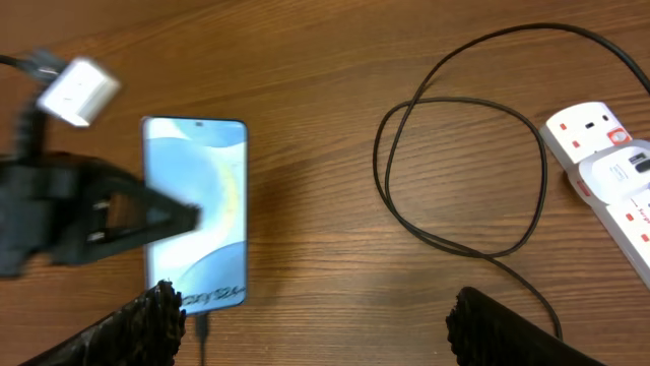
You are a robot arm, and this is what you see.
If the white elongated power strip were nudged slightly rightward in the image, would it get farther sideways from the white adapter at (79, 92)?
Yes
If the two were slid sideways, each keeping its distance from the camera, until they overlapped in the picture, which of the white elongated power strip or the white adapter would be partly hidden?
The white elongated power strip
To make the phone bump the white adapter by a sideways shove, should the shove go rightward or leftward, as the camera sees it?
Leftward
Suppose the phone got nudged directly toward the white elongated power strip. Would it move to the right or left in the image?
Right
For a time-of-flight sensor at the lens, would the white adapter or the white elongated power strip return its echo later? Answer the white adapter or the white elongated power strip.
The white elongated power strip
